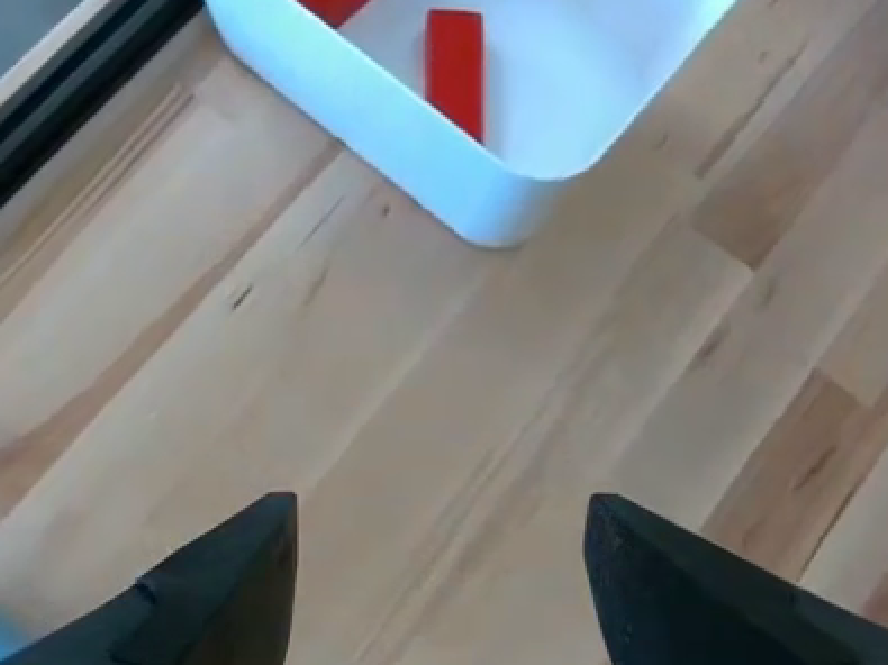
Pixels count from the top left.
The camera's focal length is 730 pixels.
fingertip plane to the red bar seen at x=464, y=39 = 26.0 centimeters
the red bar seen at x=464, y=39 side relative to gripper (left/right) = right
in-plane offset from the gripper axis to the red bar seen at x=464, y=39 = 2.3 centimeters to the right, then 9.8 centimeters up
